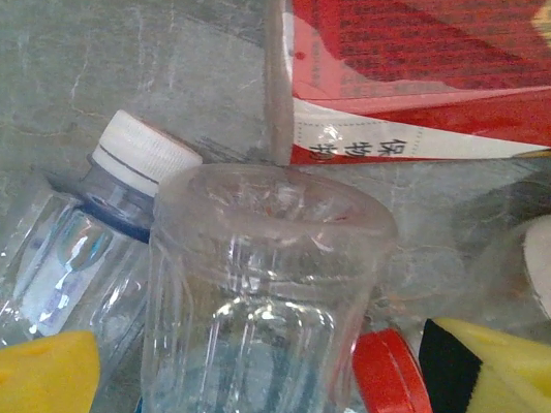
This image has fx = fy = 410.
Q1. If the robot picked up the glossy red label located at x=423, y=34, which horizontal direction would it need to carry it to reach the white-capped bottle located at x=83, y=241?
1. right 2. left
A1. 2. left

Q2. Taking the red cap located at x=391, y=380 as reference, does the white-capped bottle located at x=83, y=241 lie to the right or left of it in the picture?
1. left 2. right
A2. 1. left

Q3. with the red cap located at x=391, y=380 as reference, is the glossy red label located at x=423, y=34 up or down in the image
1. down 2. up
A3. 2. up

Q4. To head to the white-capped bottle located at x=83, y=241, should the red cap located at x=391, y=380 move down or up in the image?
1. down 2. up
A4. 2. up

